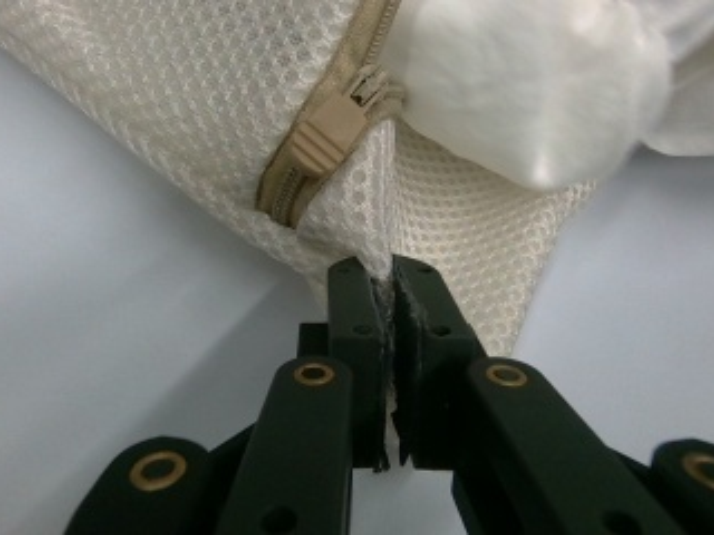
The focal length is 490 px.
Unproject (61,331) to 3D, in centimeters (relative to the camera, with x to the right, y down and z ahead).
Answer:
(-7.0, 1.5, 11.1)

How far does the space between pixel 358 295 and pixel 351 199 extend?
0.061ft

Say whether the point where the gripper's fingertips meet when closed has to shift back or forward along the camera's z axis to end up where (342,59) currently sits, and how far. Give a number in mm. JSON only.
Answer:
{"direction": "back", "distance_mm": 26}

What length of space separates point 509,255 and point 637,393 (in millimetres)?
58

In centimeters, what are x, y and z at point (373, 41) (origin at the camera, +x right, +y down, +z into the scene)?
(0.3, -4.2, 9.0)

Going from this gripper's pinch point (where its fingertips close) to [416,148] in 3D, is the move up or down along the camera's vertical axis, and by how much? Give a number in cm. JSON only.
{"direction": "up", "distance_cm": 3.9}

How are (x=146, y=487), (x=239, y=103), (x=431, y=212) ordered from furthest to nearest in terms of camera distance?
(x=431, y=212)
(x=239, y=103)
(x=146, y=487)

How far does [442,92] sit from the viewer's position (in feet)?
0.32

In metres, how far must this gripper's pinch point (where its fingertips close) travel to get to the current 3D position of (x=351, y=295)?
0.03

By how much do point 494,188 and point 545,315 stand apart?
4.1cm

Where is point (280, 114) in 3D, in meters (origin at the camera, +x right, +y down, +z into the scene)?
(-0.014, -0.029, 0.090)

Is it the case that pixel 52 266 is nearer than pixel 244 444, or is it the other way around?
pixel 244 444

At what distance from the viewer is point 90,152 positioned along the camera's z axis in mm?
130

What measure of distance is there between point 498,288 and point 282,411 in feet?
0.23

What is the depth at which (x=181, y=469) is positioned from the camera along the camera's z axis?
0.182 feet

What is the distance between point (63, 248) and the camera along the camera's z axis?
4.68 inches

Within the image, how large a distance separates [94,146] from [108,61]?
0.143 ft

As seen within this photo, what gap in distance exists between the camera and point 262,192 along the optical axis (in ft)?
0.32

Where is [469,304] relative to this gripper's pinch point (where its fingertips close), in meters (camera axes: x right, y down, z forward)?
(0.021, 0.001, 0.001)

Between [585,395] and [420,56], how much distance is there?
0.324 ft

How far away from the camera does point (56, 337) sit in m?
0.11

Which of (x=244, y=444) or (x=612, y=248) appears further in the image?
(x=612, y=248)

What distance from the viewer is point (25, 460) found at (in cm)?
9.9

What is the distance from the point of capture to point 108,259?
0.393 feet

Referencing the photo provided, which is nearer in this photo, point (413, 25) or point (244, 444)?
point (244, 444)

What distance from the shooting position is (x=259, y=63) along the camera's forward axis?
8.9cm

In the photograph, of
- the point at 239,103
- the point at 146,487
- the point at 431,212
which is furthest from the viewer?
the point at 431,212
